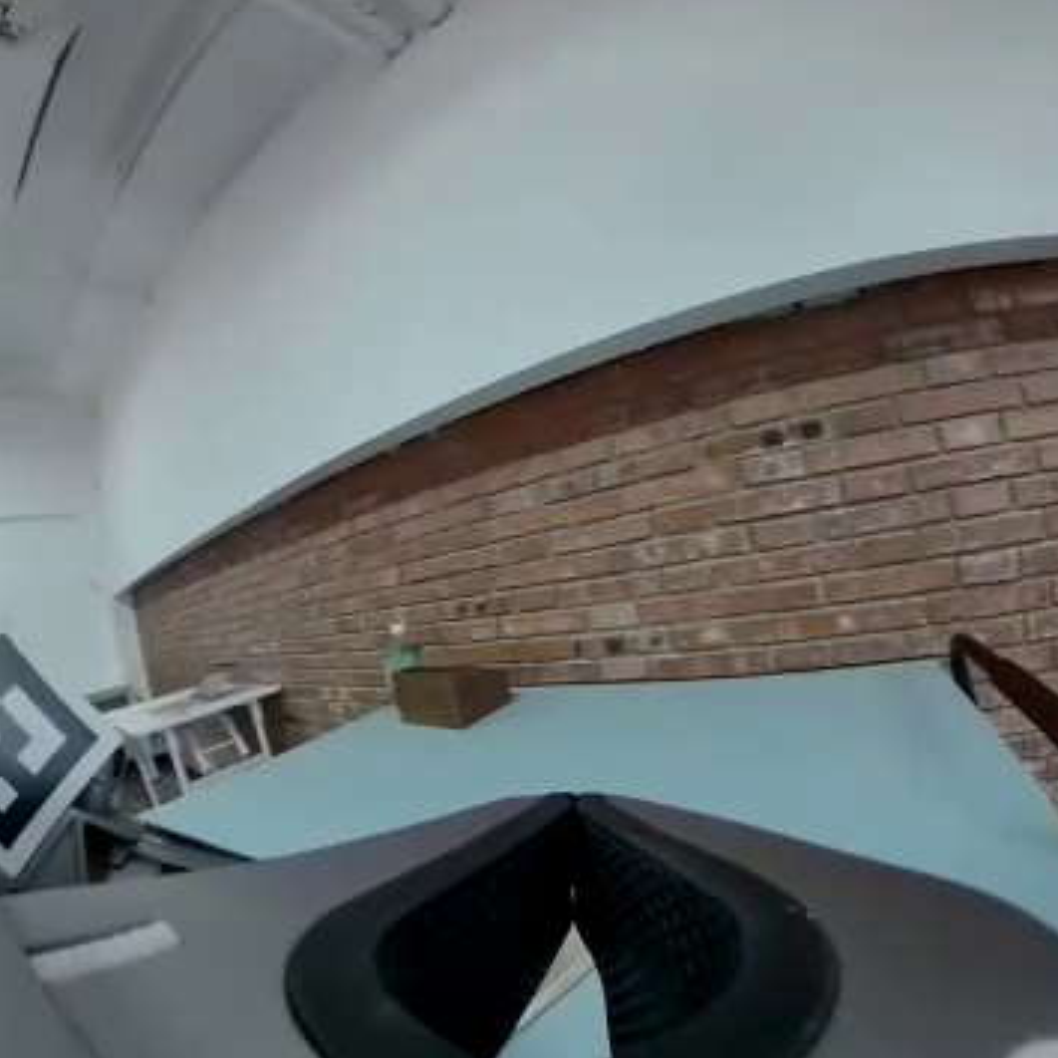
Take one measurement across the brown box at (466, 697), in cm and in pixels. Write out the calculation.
Real size ≈ 23.4 cm
Edges: (396, 697), (509, 697)
Size in pixels = 509 - 396 = 113 px
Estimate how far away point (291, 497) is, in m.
1.391
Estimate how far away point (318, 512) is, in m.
1.327
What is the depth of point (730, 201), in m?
0.599
